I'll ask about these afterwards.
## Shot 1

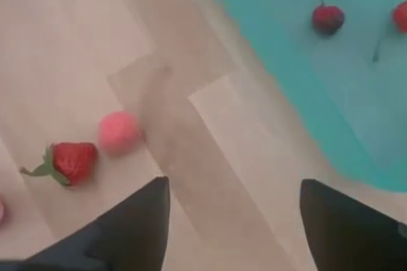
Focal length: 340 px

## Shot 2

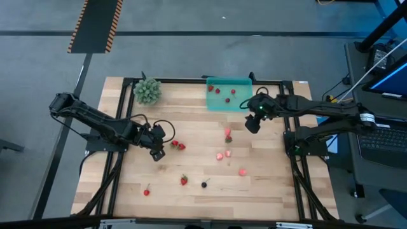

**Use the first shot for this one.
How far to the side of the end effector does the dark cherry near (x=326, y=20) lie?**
84 millimetres right to line up with the dark cherry near (x=326, y=20).

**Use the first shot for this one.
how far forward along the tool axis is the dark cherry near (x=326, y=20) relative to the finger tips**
Close to 186 millimetres.

